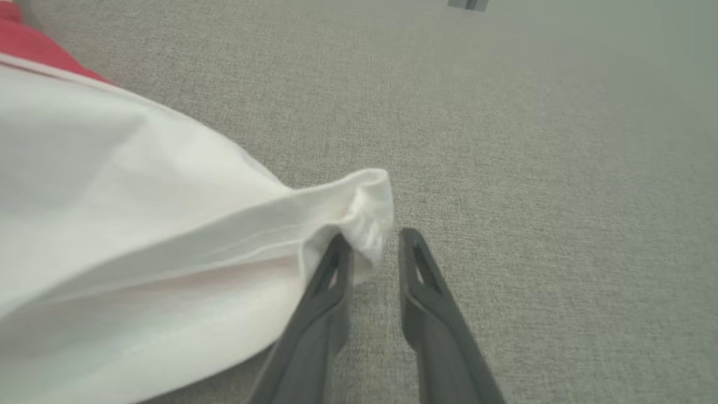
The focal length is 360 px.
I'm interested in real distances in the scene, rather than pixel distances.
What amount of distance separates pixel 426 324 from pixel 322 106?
138mm

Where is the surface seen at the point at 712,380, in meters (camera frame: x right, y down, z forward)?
(0.133, 0.067, 0.131)

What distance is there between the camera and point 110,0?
221 mm

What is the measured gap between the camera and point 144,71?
0.18 metres

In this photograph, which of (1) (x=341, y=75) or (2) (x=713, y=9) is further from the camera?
(2) (x=713, y=9)

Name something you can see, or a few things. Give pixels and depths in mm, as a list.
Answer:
- sleeve (83, 210): 124 mm

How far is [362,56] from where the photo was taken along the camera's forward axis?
0.22 meters

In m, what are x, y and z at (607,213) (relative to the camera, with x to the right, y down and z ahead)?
(0.122, 0.006, 0.174)

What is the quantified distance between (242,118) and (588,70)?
26.2 cm

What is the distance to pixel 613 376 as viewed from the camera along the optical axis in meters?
0.13

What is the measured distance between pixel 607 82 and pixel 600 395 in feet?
0.77

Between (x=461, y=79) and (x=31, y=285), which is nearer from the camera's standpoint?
(x=31, y=285)

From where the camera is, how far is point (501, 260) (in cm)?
14.8

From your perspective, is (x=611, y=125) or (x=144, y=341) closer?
(x=144, y=341)

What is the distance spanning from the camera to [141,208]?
12.8 centimetres

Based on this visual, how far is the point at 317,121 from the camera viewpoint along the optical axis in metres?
0.18

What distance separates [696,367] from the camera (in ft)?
0.44

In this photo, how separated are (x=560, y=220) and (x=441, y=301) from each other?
0.391 ft
